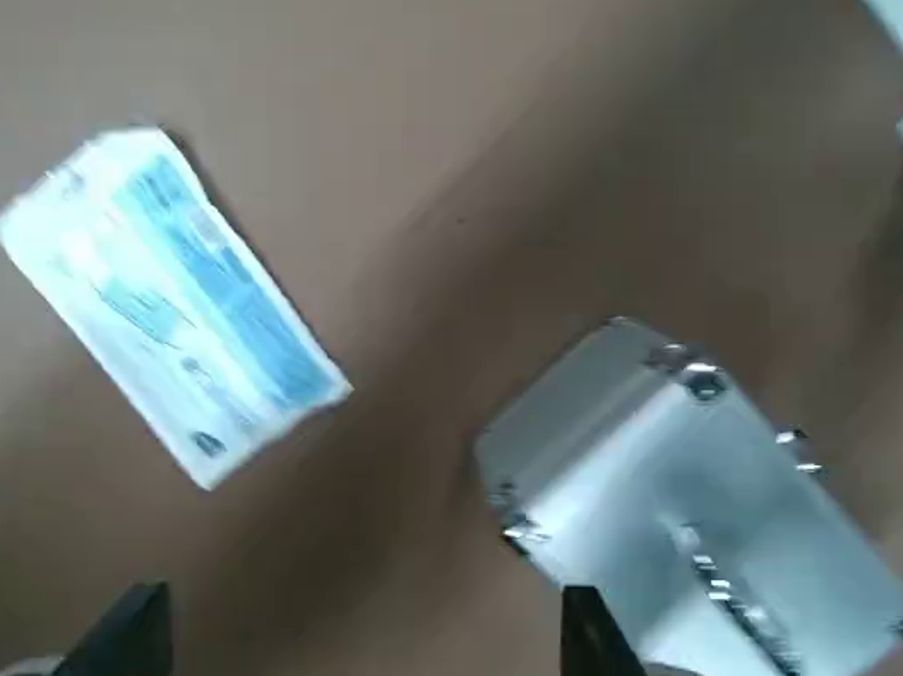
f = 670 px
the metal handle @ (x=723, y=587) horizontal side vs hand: right
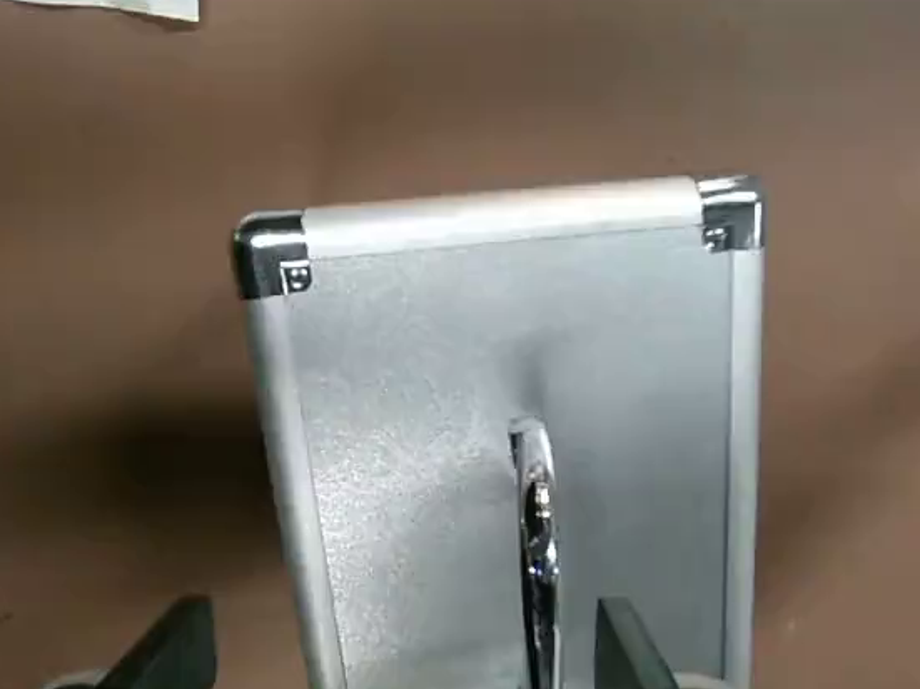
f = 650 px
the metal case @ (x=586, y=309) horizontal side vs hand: right
